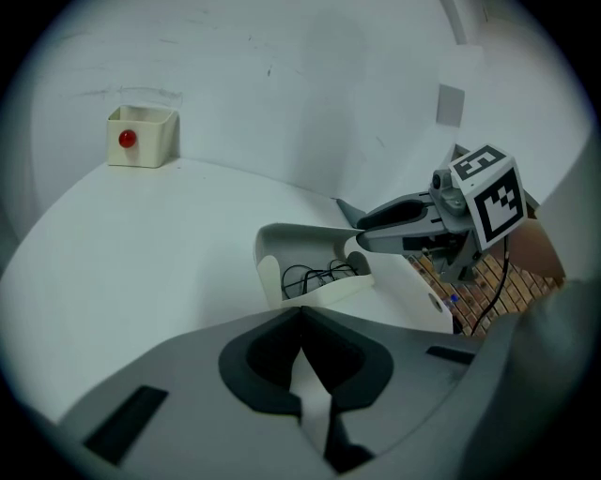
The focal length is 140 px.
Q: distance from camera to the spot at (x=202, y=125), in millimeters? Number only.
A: 232
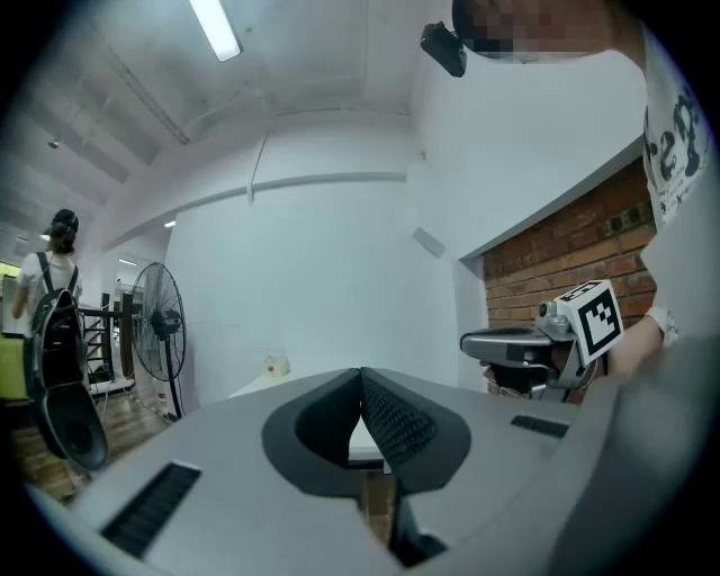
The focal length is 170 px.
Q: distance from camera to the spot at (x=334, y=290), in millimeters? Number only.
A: 1118
